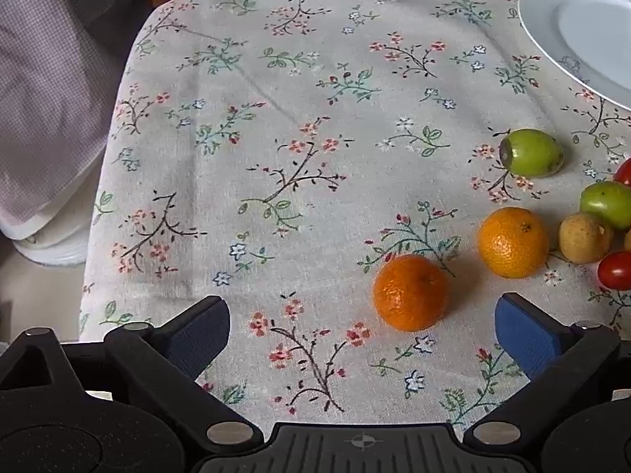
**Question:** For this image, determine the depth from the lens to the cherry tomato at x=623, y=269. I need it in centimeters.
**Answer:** around 19 centimetres

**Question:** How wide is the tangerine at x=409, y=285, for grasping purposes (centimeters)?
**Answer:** around 3 centimetres

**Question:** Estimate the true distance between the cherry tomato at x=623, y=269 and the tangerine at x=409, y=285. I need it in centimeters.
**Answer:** around 11 centimetres

